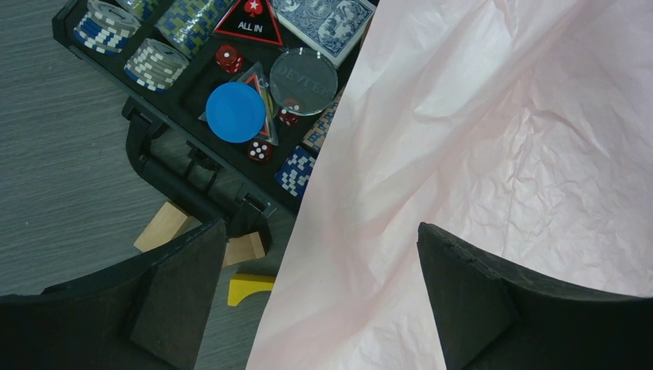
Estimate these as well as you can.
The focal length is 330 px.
Can you tell if pixel (27, 309) is closer to the camera than pixel (112, 111)?
yes
Can you tell if pixel (636, 205) is closer to the camera than pixel (279, 293)?
no
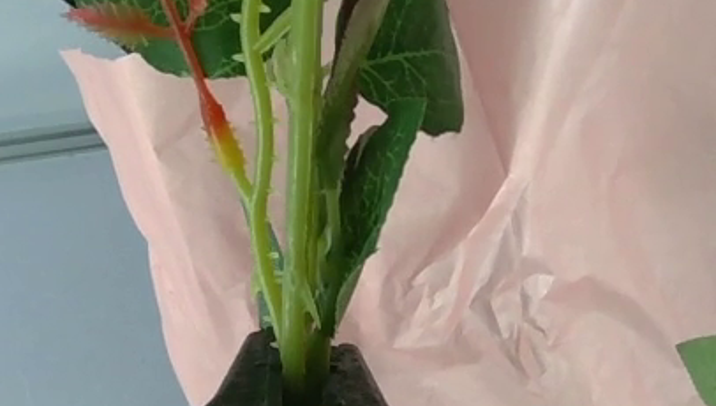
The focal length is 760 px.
Can you tell if pixel (457, 165) is closer to the camera than pixel (471, 403)?
yes
Can you tell if pixel (681, 281) is closer to the camera than pixel (429, 270)?
yes
